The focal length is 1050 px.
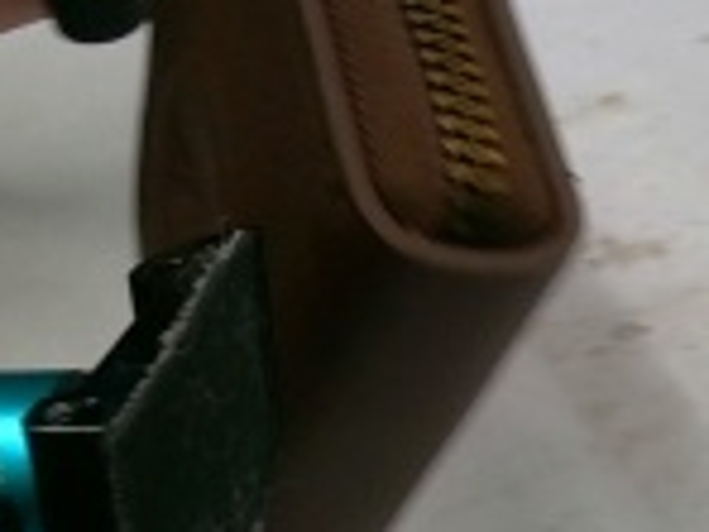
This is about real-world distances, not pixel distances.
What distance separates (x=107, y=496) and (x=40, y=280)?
261 millimetres

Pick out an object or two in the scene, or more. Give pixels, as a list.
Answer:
- pouch [356, 146]

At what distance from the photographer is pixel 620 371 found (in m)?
0.238

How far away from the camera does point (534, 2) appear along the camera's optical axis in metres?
0.392

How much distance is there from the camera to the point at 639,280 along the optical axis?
261mm

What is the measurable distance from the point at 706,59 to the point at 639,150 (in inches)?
2.15

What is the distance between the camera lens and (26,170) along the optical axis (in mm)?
378

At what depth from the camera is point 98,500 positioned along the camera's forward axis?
0.074m

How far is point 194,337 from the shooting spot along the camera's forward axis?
0.089 m

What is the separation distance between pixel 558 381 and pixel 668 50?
0.156 meters

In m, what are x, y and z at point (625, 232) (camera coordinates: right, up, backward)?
(0.074, 0.009, -0.277)

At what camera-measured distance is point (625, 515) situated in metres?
0.206

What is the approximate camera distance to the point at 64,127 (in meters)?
0.396

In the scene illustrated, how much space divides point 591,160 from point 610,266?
1.97 inches

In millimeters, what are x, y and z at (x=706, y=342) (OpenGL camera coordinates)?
(84, -18, -238)
